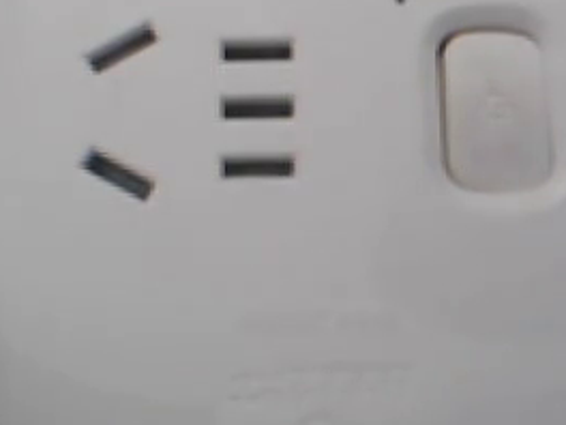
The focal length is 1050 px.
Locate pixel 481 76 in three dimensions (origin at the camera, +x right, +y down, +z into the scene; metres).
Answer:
(0.020, -0.014, 0.105)

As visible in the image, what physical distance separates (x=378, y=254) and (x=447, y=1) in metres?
0.027

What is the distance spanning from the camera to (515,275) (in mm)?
102

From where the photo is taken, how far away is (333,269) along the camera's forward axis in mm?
101

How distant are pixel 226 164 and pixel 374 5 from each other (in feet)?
0.073

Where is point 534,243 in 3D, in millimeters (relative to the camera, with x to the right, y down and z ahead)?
(24, 3, 103)

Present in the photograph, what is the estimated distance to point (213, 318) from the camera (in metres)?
0.101

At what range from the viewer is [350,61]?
105 millimetres

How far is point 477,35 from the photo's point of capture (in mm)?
106

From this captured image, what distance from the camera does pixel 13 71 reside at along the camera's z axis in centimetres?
10.5

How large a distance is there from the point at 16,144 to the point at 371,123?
35 mm

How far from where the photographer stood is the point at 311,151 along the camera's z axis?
103mm

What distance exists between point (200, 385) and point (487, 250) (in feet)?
0.098

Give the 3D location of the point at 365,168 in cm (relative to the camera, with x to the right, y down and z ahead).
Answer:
(0.8, -0.4, 10.3)

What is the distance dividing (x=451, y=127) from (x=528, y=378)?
0.081 ft

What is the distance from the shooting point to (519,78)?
0.105 meters

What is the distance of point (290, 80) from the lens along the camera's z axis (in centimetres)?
10.5
